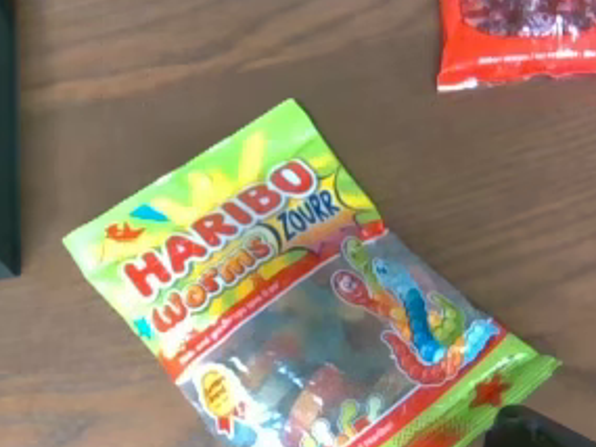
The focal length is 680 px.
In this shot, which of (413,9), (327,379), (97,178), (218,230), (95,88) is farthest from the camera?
(413,9)

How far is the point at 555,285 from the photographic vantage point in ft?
1.173

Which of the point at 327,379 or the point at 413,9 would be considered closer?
the point at 327,379

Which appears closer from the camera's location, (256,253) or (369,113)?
(256,253)

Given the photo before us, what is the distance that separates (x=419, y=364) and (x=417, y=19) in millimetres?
210

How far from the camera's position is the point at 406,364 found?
1.015ft

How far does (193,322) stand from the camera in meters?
0.309

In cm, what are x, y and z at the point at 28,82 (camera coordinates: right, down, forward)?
(-16.4, -8.7, 39.2)

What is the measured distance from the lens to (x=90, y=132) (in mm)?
380

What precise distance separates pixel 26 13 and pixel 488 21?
0.276 meters

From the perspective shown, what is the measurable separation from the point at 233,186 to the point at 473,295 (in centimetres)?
12.7

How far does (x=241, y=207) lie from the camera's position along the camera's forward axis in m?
0.340

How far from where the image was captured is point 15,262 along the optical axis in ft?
1.116

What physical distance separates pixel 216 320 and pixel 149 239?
56mm

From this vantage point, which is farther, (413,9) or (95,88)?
(413,9)

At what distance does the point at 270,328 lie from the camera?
30.6 centimetres

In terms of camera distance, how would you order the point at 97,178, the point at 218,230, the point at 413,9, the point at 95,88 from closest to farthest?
the point at 218,230
the point at 97,178
the point at 95,88
the point at 413,9

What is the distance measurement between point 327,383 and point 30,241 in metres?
0.174

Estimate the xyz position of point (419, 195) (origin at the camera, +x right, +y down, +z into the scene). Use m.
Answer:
(0.060, -0.015, 0.373)

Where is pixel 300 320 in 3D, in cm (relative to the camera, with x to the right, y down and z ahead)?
(0.0, 4.3, 30.9)

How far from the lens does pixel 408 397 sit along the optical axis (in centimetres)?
30.7

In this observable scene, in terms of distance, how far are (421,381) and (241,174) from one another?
0.130 meters

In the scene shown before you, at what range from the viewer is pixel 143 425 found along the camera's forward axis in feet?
1.045
